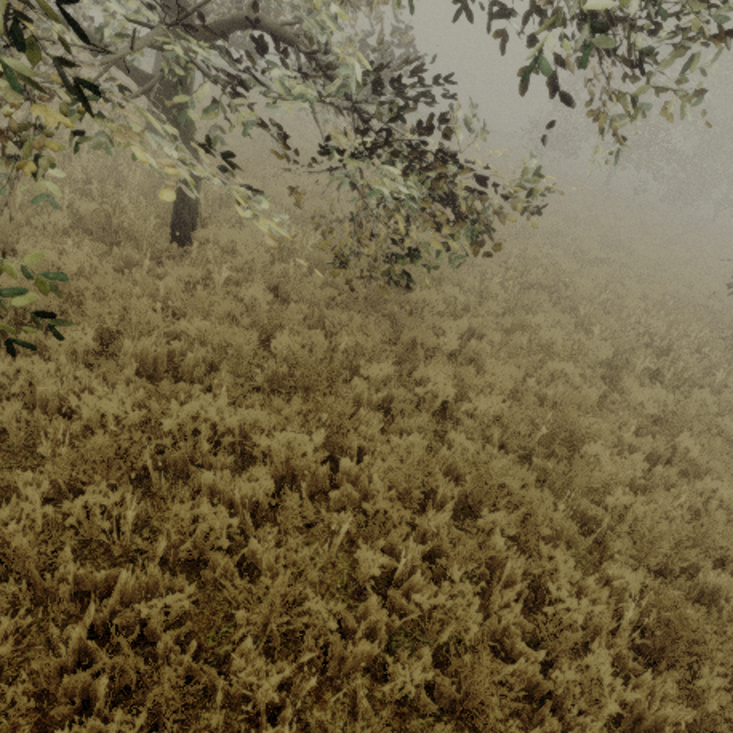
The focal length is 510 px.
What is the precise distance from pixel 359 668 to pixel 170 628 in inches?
53.8

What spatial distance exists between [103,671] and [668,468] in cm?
688

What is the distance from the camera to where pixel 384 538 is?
182 inches

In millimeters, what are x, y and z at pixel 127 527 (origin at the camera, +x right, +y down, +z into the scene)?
(-1826, 1246, 3963)

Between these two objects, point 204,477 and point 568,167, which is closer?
point 204,477

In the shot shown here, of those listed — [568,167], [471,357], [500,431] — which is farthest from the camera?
[568,167]

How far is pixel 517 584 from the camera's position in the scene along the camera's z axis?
14.1 feet

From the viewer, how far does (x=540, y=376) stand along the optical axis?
8.10 m

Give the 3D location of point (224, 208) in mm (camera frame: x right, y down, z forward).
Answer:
(-2922, -3252, 11086)

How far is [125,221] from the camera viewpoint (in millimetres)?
8010

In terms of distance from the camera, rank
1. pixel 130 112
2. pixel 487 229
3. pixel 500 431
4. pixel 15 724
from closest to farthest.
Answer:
pixel 15 724 < pixel 130 112 < pixel 500 431 < pixel 487 229

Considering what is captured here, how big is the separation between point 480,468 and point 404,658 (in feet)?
6.83

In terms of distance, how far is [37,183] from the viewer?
17.5 feet

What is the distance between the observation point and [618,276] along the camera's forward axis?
14251 millimetres

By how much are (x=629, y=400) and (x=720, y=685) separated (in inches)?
186

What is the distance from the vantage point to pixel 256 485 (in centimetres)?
446

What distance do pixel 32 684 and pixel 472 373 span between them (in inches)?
211

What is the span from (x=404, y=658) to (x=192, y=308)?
502 cm

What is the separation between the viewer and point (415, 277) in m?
9.87

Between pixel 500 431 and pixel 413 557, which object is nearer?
pixel 413 557

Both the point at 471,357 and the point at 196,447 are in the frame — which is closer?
the point at 196,447

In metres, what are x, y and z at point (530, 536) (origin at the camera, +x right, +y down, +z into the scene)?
(1.64, 1.70, 4.91)

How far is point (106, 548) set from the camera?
13.3ft
